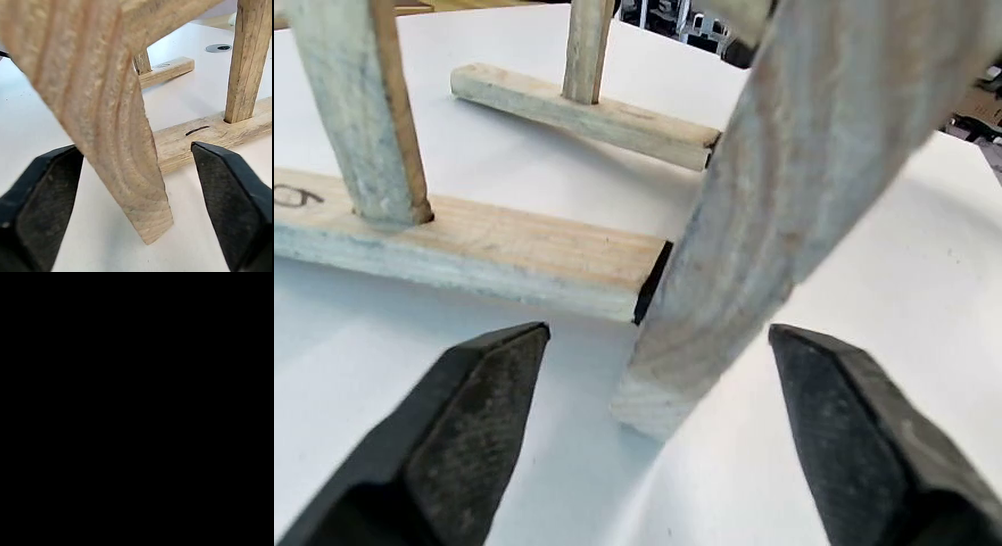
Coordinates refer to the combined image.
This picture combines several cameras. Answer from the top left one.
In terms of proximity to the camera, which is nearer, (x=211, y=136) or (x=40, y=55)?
(x=40, y=55)

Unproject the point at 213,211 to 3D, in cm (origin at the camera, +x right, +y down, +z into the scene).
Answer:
(3.4, 3.3, 7.4)

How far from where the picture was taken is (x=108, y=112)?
2.58 inches

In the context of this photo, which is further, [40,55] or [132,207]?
[132,207]

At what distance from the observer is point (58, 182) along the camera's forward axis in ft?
0.226

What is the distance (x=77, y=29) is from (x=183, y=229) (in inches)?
5.13

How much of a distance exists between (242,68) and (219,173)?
117mm

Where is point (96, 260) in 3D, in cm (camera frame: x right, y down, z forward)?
(-2.7, 8.4, 11.4)

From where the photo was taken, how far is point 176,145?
0.538 feet

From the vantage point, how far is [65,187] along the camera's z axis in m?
0.073

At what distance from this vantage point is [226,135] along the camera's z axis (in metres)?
0.165

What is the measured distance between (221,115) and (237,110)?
0.021 meters

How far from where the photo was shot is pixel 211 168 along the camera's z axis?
0.252 feet

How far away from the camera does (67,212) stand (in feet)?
0.243

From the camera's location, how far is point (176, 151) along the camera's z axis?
0.518 ft

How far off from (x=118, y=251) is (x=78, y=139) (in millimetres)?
95

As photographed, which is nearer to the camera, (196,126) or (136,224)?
(136,224)
